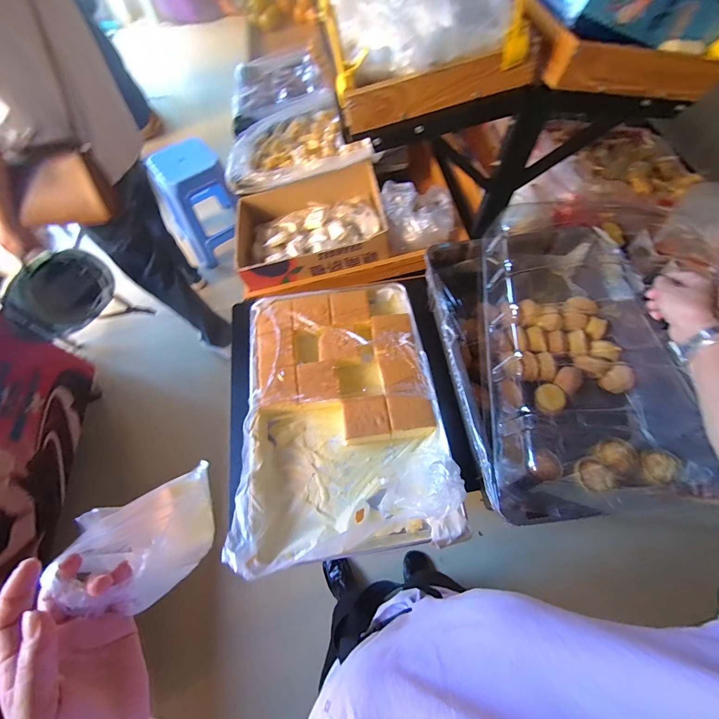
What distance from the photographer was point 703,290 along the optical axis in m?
0.44

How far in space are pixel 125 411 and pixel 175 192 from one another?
100.5 centimetres

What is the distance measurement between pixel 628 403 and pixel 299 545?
0.74 meters

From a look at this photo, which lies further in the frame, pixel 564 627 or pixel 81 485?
pixel 81 485

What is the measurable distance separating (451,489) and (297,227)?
2.598 ft

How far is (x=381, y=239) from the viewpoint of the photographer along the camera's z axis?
85.0 centimetres

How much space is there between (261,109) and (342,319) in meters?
0.85

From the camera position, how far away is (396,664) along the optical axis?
227mm

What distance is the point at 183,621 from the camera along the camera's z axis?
3.337 ft

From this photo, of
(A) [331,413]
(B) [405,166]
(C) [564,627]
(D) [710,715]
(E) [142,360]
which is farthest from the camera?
(E) [142,360]

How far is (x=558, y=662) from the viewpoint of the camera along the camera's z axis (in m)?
0.20

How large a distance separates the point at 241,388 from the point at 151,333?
120.5cm

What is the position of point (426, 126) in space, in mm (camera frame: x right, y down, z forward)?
(191, -659, 934)

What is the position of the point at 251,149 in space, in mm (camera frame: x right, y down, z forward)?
(-329, -640, 1007)

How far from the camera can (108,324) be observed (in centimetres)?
157.0

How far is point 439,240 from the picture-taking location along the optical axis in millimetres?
839

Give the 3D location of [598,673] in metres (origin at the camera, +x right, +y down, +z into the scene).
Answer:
(0.138, 0.182, 0.191)

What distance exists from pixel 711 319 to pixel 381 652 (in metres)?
0.53

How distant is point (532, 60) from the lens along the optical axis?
0.55m

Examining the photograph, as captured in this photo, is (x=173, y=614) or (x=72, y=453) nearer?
(x=173, y=614)

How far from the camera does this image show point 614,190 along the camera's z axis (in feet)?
2.70

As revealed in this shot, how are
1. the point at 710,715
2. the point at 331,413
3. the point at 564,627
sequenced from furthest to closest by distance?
the point at 331,413 > the point at 564,627 > the point at 710,715

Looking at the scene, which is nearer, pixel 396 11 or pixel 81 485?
pixel 396 11
